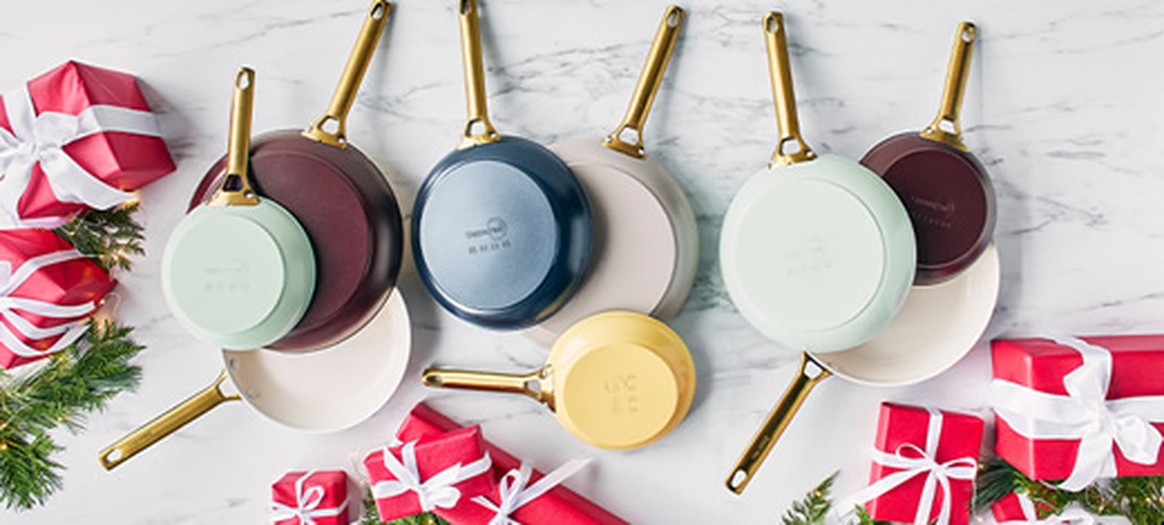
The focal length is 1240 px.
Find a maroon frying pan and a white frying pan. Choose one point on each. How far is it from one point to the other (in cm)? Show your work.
Maroon frying pan: at (941, 179), depth ≈ 161.6 cm
White frying pan: at (633, 215), depth ≈ 168.9 cm
Offset in the image plane ≈ 40.3 cm
Depth offset = 168.9 − 161.6 = 7.3 cm
Distance = √(offset in the image plane² + depth offset²) = √(40.3² + 7.3²) = 41.0 cm
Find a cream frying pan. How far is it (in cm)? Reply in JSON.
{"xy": [298, 385], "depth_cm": 178.6}
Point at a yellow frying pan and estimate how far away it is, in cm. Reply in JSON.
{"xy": [604, 380], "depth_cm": 168.3}
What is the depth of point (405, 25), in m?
1.74
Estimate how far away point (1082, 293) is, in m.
1.72
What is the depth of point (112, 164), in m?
1.68
